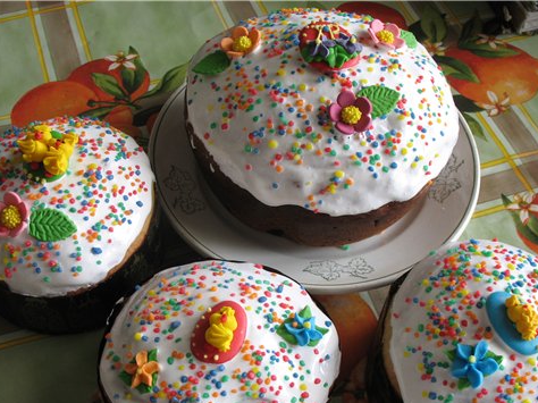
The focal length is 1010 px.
Operator: Looking at the picture, what's the actual width of the white ceramic cake stand seen at (296, 257) (cm)? Just the number.
Robot: 21.6
Operator: Tell me the distance from the viewpoint to the blue round decoration seen at (510, 327). I need it in cm. Just the number.
Robot: 60.8
Operator: Between the white ceramic cake stand seen at (296, 257) and the blue round decoration seen at (510, 327), what's the distance (cm)? Just the number.
Robot: 17.3
